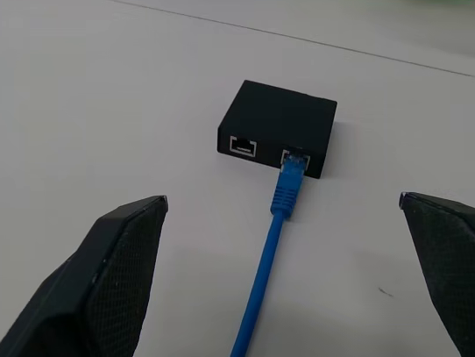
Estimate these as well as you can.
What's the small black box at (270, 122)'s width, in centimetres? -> 5.2 cm wide.
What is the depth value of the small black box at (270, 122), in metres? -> 0.174 m from the camera.
